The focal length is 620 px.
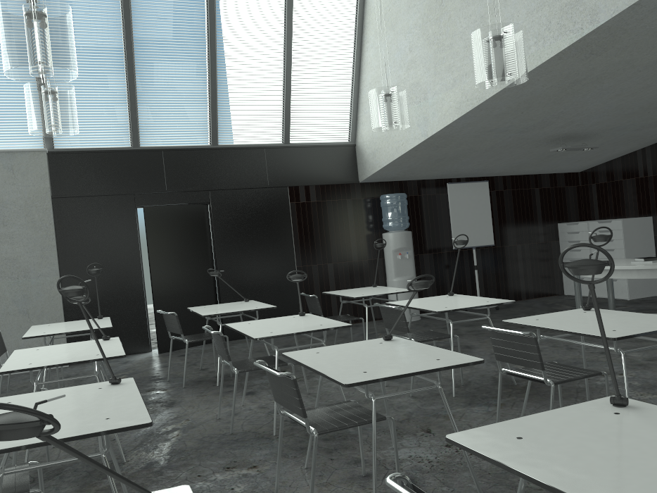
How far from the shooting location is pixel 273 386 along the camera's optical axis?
3.03 m

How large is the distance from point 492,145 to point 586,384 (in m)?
4.30

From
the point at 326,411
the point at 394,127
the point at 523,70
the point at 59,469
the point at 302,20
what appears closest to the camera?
the point at 326,411

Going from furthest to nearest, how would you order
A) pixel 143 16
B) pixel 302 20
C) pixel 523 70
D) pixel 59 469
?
pixel 302 20 > pixel 143 16 > pixel 523 70 > pixel 59 469

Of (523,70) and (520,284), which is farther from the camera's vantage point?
(520,284)

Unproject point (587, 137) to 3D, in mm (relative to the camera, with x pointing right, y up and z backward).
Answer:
(3365, 1411, -8108)

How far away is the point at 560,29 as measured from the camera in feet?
16.7

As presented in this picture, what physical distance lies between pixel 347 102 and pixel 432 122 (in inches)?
79.6

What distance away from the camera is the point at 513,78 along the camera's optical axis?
4.30 metres

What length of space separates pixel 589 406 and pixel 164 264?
20.8 feet

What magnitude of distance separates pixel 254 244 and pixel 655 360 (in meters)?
4.91

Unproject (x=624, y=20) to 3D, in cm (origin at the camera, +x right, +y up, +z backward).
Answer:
(224, 170, -471)

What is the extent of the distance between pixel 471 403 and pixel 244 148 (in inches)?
197

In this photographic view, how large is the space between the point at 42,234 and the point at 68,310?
3.15 feet

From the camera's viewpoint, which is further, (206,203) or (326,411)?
(206,203)

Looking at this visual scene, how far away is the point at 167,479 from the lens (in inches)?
138

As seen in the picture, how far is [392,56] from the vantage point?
25.2ft

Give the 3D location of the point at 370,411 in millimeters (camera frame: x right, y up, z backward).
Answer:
(204, -805, -3049)

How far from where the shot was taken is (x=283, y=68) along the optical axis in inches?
323

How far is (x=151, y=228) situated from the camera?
7.60 metres

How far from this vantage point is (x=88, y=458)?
50.3 inches

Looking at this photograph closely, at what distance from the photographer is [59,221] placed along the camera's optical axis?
742 centimetres

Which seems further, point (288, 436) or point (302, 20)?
point (302, 20)
